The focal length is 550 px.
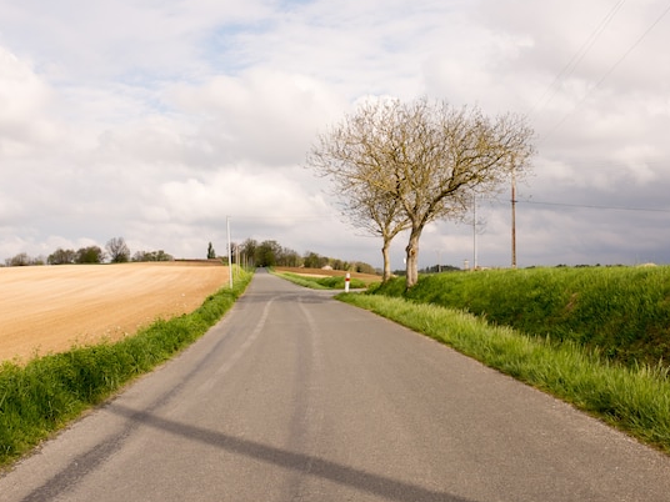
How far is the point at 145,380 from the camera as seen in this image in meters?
8.85

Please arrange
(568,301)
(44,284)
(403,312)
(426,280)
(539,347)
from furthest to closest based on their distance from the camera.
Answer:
(44,284) > (426,280) > (403,312) > (568,301) > (539,347)

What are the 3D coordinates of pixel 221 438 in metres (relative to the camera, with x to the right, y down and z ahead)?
(-1.10, 1.83, 5.34)

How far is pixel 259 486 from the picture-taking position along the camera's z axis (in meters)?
4.06

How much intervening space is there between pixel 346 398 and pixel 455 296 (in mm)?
15413

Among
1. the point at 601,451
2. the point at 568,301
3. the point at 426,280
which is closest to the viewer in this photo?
the point at 601,451

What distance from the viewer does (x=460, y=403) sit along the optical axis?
6.56 meters

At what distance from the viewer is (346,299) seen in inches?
1182

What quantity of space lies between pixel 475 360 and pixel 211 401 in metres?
5.17

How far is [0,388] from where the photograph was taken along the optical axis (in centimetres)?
638

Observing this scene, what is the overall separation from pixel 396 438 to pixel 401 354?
18.3 ft

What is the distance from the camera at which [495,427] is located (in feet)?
18.2

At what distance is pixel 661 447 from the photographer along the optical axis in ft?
16.1

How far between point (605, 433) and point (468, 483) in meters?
2.11

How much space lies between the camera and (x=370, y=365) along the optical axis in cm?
938

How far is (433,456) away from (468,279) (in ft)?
62.3

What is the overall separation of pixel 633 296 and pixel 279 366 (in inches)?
279

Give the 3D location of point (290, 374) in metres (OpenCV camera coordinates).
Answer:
(-0.70, 1.96, 8.71)

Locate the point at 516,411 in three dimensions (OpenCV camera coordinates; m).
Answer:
(2.07, 1.83, 6.22)

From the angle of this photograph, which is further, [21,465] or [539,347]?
[539,347]

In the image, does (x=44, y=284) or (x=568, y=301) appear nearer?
(x=568, y=301)

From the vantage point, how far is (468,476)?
417cm

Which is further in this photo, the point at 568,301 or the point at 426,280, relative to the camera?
the point at 426,280
